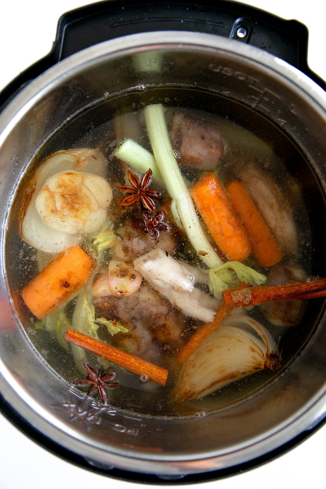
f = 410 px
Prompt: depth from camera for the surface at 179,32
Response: 24.2 centimeters

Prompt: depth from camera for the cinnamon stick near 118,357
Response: 29.1 centimeters

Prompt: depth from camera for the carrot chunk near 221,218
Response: 28.7 centimeters

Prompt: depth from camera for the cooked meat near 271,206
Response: 29.5 centimeters

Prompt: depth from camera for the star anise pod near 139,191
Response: 28.7 centimeters

